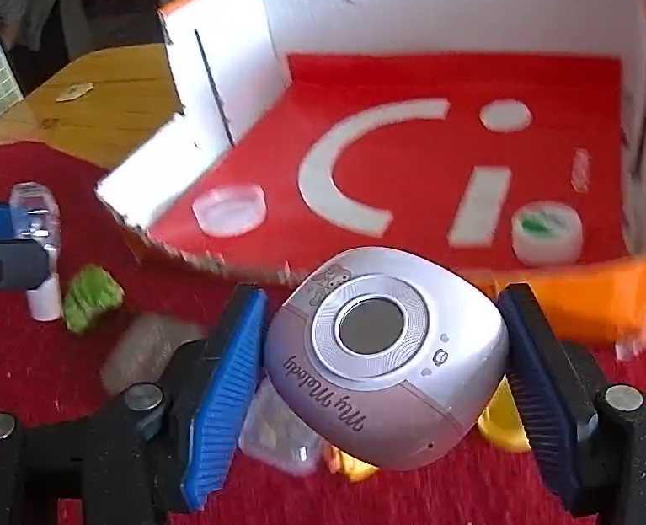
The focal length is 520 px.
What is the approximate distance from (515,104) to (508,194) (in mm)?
91

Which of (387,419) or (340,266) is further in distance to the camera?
(340,266)

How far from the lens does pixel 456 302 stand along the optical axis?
0.339 ft

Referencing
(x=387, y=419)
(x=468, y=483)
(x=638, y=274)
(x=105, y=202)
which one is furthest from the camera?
(x=105, y=202)

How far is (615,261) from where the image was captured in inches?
7.88

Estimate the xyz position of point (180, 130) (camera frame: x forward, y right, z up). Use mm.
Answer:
(321, -94, 83)

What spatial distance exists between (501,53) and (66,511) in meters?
0.368

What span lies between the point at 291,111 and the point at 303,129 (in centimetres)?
3.3

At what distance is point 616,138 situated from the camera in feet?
0.870

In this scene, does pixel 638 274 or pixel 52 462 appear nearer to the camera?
pixel 52 462

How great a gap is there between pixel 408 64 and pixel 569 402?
0.323 meters

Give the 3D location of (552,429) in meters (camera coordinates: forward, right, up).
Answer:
(0.078, 0.037, -0.029)

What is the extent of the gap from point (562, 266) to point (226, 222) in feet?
0.569

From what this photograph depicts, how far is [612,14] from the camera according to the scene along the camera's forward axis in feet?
0.849

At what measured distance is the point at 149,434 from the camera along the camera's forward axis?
0.254ft

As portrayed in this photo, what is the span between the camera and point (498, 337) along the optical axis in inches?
3.96

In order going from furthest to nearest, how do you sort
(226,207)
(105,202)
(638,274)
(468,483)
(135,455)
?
(226,207) → (105,202) → (468,483) → (638,274) → (135,455)

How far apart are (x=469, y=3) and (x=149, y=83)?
36.3cm

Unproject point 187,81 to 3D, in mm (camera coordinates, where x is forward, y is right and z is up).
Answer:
(317, -91, 115)

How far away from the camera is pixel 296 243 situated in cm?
27.1

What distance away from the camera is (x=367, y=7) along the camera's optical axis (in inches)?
13.28

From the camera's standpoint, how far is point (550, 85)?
0.312 metres

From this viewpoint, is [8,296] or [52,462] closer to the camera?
[52,462]
